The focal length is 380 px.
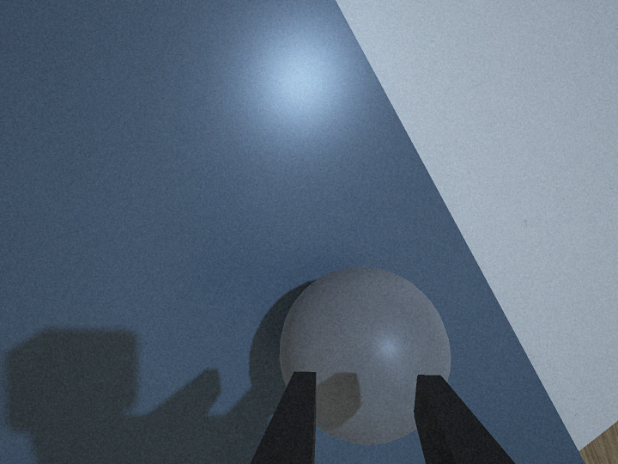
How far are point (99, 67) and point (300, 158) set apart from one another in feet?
0.29

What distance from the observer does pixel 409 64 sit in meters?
0.19

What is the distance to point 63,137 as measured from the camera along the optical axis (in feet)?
0.49

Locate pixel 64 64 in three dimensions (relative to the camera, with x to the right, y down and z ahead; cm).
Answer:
(-9.6, -6.6, 14.8)

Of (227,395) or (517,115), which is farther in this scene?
(517,115)

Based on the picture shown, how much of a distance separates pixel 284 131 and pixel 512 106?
0.414 ft

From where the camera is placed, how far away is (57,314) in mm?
154

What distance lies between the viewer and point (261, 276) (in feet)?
0.57

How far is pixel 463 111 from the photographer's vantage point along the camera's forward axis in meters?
0.20

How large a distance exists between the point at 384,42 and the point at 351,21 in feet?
0.06

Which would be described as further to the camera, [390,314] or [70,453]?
[70,453]

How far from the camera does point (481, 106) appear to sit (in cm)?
19.8

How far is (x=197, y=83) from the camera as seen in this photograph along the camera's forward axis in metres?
0.16

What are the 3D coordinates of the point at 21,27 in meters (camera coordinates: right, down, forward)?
(-0.110, -0.078, 0.144)

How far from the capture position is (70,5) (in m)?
0.15

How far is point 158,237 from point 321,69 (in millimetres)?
105

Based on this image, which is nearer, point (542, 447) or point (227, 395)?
point (227, 395)
